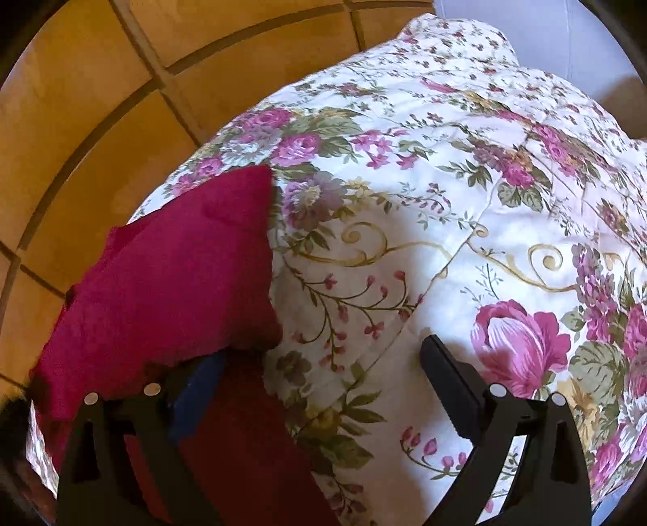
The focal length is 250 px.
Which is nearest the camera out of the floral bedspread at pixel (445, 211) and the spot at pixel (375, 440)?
the spot at pixel (375, 440)
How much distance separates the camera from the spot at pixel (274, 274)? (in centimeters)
15.3 cm
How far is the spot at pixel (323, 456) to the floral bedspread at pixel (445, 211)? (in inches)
6.0 in
